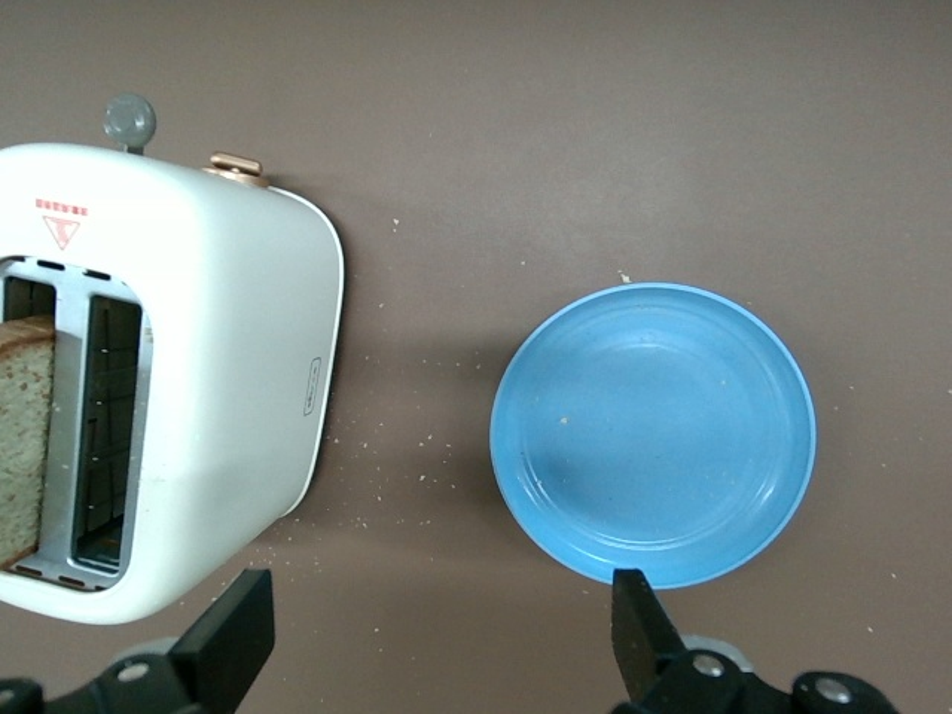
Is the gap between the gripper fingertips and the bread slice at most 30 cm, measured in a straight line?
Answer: Yes
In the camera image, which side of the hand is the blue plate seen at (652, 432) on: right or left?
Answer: right
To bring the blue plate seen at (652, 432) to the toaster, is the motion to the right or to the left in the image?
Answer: left
